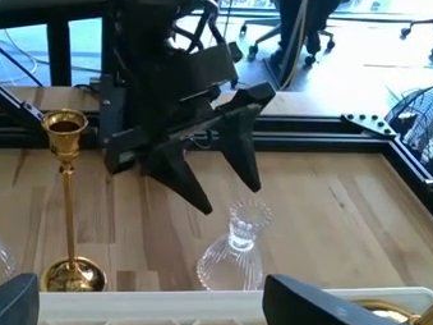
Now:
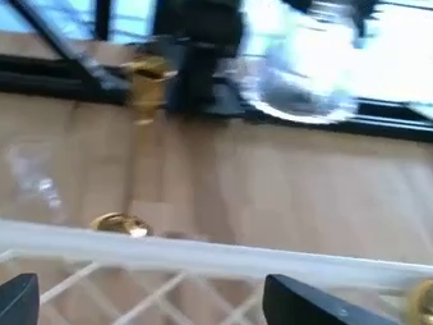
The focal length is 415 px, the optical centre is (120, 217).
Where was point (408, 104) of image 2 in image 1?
[347, 118]
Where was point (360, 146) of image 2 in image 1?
[306, 164]
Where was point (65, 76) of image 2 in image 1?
[12, 125]
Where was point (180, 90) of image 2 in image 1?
[120, 130]
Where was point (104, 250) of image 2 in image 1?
hidden
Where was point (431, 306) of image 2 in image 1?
out of view
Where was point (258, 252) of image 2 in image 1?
[180, 295]
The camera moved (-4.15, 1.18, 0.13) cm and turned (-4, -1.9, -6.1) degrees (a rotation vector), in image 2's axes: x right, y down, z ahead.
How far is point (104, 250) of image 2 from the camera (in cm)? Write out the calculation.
Same point in image 1: hidden, so can't triangulate
Depth: about 23.3 cm
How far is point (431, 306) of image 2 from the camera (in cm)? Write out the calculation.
Same point in image 1: out of view, so can't triangulate
Depth: about 22.3 cm
